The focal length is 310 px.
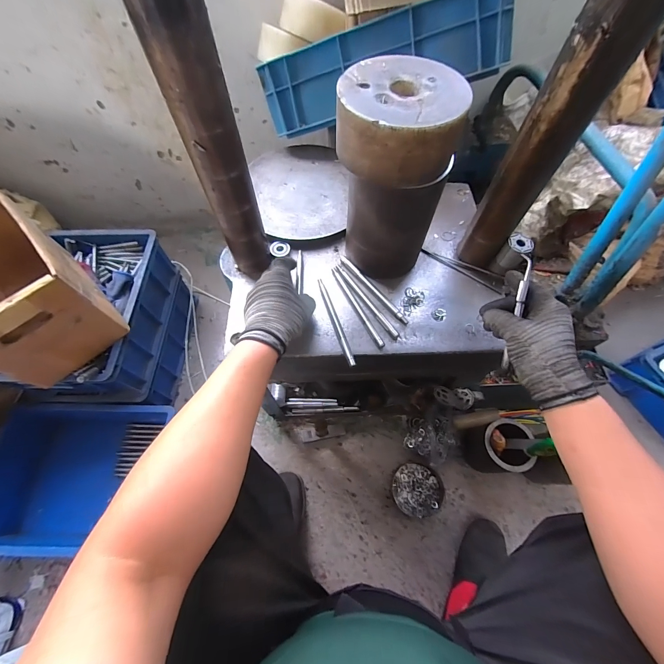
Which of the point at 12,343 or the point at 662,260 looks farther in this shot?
the point at 662,260

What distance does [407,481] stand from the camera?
2.581 feet

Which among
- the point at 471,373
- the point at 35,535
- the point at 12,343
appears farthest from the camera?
the point at 35,535

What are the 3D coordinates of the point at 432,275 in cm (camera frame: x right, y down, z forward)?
(17.4, -9.8, 54.0)

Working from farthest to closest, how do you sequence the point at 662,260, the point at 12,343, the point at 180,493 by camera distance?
the point at 662,260 > the point at 12,343 > the point at 180,493

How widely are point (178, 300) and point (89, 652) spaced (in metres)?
0.82

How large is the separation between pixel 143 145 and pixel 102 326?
65.1 cm

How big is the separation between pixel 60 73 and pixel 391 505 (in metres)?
1.34

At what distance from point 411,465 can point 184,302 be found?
0.80 m

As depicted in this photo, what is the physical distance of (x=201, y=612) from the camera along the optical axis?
34.0cm

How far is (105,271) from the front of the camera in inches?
31.45

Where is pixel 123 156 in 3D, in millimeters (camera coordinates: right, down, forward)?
(-642, -540, 954)

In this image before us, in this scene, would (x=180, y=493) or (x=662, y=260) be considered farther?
(x=662, y=260)

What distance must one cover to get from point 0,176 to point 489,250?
150.4 centimetres

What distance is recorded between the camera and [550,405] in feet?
1.17

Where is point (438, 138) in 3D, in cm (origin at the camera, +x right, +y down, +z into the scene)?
(11.1, -20.2, 32.3)

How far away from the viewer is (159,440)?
309 millimetres

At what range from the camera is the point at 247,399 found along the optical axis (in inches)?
13.89

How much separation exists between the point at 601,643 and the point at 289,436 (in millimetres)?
659

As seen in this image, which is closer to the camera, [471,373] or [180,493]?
[180,493]

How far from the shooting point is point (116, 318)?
2.070 ft

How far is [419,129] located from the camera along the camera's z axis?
31.3cm

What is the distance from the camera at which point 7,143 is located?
0.90m
